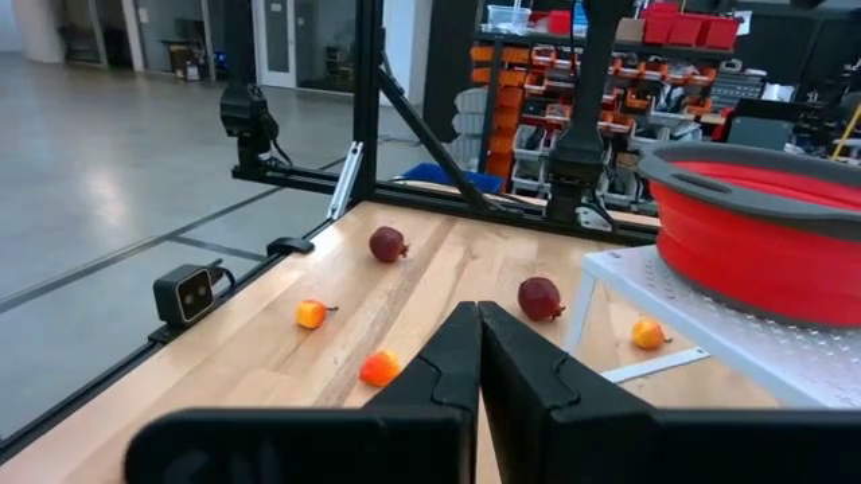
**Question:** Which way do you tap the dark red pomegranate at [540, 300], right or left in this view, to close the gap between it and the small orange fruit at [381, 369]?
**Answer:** left

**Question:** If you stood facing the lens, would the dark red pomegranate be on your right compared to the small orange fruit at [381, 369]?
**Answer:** no

